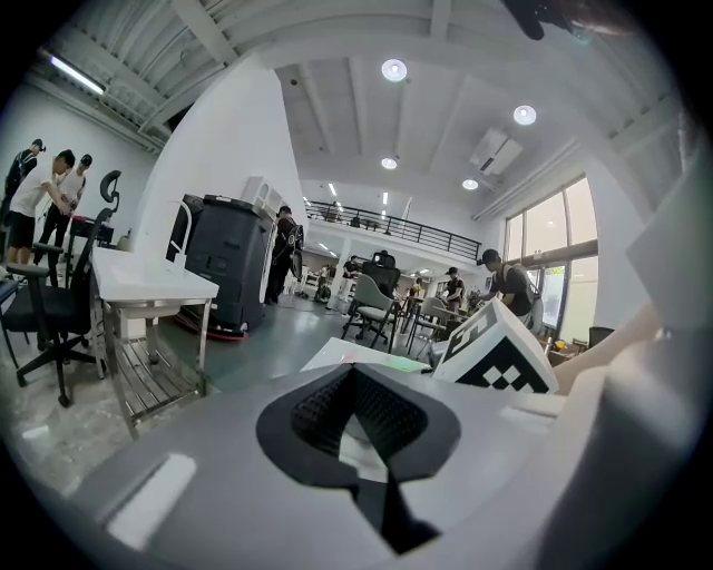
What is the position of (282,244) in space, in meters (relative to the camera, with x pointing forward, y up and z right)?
(2.409, 0.556, -1.026)

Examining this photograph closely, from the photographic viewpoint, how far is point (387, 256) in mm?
2038

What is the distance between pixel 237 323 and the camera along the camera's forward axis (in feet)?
3.520

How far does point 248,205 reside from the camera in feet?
3.308

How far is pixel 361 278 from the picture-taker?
1630 millimetres

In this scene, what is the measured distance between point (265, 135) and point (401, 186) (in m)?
5.366

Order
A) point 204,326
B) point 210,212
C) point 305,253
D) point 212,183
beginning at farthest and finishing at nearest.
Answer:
point 305,253, point 212,183, point 210,212, point 204,326

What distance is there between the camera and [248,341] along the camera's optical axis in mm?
1157

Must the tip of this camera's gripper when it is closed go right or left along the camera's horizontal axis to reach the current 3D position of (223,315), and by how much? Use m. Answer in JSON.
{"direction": "left", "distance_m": 0.902}

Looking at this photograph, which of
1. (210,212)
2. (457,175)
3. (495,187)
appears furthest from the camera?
(457,175)

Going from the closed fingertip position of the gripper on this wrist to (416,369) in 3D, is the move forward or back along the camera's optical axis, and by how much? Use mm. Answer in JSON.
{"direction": "forward", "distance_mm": 314}

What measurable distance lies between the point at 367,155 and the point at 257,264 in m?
6.957

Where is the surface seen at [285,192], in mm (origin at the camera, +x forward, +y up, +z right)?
(3142, 1861, -1345)

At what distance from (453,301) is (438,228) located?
419.7 centimetres

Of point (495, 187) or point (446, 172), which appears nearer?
point (495, 187)

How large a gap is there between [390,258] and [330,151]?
6441mm

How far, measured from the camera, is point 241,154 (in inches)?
69.00

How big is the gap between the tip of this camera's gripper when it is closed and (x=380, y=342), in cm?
218.7

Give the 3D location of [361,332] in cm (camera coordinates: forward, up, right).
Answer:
(205.0, -64.6, 13.9)

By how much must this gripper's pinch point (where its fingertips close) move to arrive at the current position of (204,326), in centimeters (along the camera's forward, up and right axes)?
(48.3, -15.0, -65.4)

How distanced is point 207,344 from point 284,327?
0.858 meters

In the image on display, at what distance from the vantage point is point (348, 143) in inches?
216.76

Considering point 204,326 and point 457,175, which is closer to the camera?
point 204,326

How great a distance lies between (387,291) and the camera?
208.6 centimetres

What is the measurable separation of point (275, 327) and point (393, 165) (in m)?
5.738

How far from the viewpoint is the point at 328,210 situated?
21.812 ft
